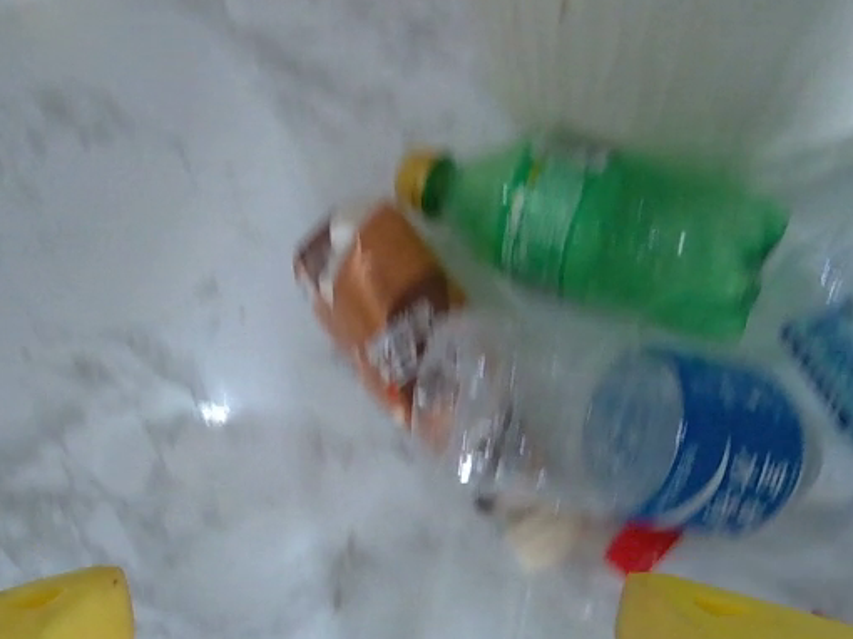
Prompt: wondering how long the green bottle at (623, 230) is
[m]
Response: 0.155 metres

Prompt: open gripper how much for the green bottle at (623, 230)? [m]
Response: 0.060 metres

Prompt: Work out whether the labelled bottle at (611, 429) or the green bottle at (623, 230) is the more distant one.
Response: The green bottle

